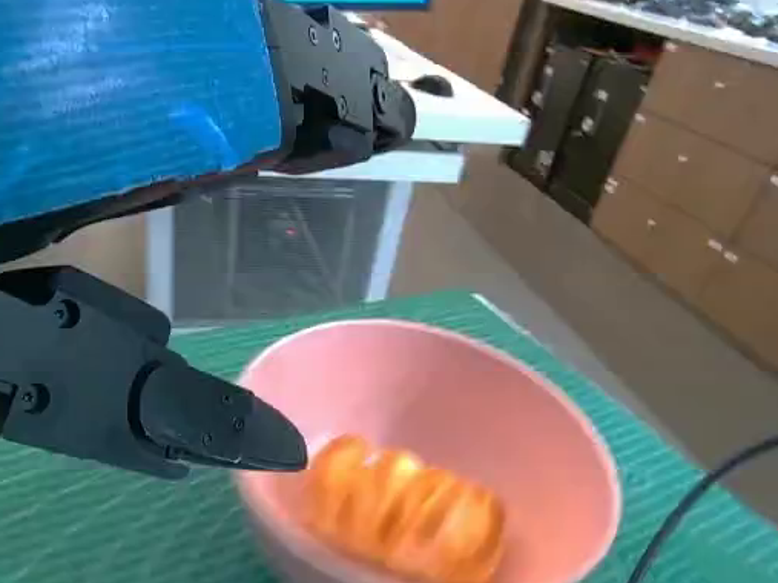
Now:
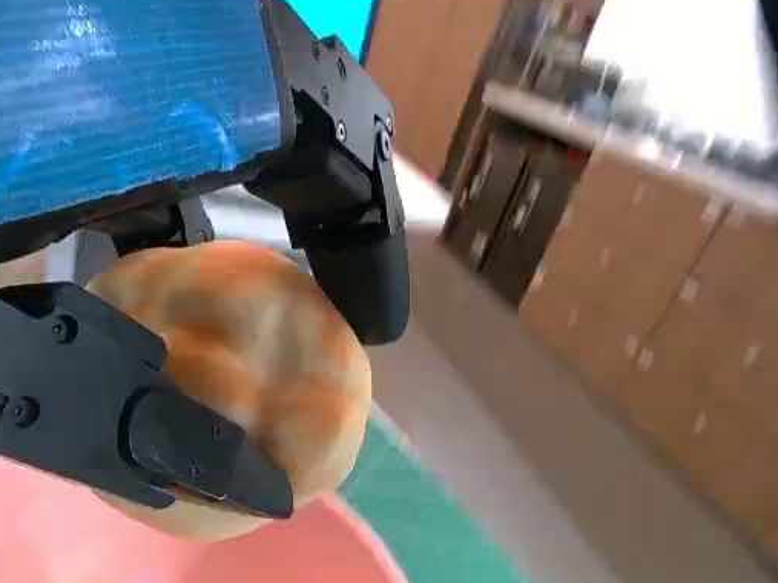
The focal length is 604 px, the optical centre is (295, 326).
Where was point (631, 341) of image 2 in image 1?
[713, 245]
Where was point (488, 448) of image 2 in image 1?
[572, 359]
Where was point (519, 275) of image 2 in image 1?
[589, 187]
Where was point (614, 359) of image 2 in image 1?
[695, 262]
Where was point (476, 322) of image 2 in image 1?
[548, 239]
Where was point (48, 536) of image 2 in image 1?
[303, 406]
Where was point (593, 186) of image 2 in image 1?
[665, 85]
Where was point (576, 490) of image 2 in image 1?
[663, 391]
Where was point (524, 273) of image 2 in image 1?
[594, 185]
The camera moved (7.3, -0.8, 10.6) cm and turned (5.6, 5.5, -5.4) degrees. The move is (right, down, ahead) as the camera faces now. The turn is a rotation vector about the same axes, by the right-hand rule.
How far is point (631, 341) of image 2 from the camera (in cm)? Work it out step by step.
Same point in image 1: (713, 245)
Lens distortion: small
Without the rotation = (713, 245) rotated by (-5.6, -5.5, 5.4) degrees = (633, 342)
Shift in x = 633 − 631 = 2 px, too small to triangulate
Depth by eye ≈ 200.8 cm
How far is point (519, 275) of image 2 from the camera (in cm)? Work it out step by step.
Same point in image 1: (589, 187)
Lens distortion: small
Without the rotation = (589, 187) rotated by (-5.6, -5.5, 5.4) degrees = (525, 276)
Shift in x = 525 − 519 = 6 px, too small to triangulate
Depth by eye ≈ 256.3 cm
